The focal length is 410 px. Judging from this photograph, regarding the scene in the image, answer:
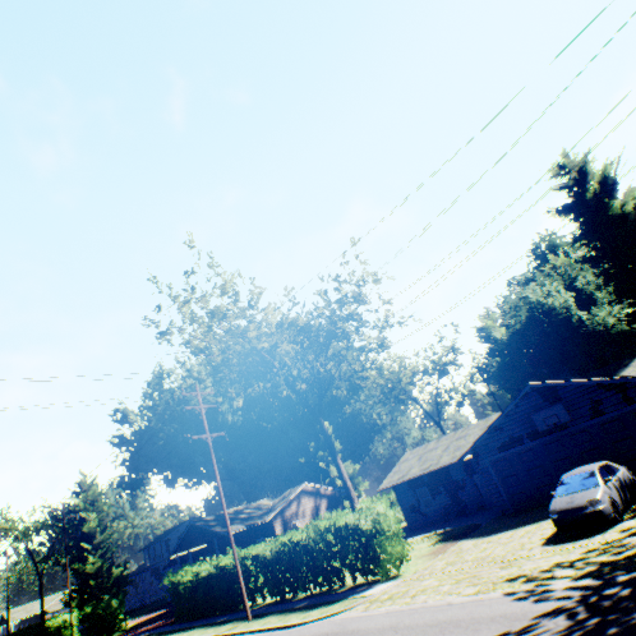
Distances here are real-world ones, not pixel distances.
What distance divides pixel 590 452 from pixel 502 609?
1459cm

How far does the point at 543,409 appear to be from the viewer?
22268 mm

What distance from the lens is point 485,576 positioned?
41.6 feet

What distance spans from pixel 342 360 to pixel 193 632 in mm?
22081

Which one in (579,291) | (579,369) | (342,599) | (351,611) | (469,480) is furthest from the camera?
(579,291)

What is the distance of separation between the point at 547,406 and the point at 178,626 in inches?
1024

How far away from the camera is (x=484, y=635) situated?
28.7ft

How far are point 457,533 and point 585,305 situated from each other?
43.3 meters

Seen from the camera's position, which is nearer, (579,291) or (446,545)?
(446,545)

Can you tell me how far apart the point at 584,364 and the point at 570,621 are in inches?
1875

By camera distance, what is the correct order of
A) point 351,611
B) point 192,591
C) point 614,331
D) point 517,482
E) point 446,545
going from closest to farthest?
point 351,611 < point 446,545 < point 517,482 < point 192,591 < point 614,331

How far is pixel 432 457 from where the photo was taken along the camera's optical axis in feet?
108

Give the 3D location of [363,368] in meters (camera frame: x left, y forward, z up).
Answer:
(-3.95, 37.08, -4.65)

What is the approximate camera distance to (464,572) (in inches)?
559

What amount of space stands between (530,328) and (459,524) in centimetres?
3423

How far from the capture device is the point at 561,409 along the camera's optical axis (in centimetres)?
2172

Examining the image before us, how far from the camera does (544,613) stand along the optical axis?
8769 mm

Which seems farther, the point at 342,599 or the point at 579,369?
the point at 579,369

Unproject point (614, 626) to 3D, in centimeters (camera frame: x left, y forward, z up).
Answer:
(-509, 731, -534)

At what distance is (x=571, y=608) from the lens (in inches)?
337

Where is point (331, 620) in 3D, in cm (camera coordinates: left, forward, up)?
(-42, 1427, -1058)

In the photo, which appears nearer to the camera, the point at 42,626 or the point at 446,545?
the point at 446,545

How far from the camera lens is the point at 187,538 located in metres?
39.9
